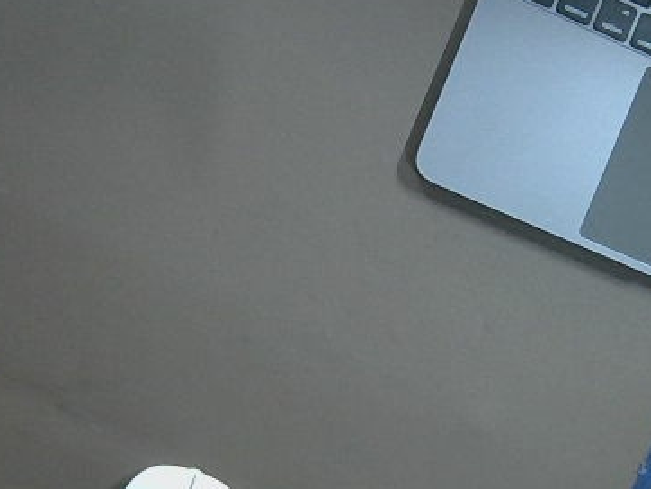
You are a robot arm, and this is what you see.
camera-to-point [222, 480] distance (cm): 37.5
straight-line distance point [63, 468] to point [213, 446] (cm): 6.6
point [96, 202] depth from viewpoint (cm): 37.1
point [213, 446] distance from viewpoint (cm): 37.5
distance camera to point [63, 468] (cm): 36.9
